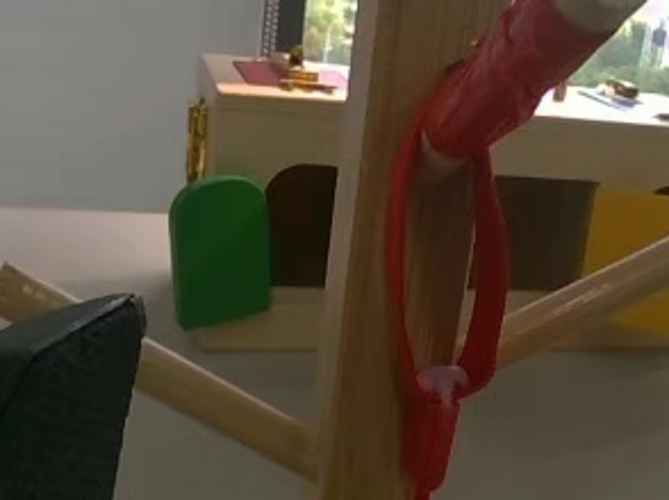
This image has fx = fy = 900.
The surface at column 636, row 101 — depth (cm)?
roughly 51.9 cm

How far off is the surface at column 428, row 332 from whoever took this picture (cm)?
roughly 15.0 cm

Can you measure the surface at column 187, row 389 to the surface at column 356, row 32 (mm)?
roughly 75 mm

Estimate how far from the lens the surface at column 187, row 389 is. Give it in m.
roughly 0.171 m

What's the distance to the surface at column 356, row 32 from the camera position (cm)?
roughly 13.9 cm

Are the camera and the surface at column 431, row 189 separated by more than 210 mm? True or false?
false

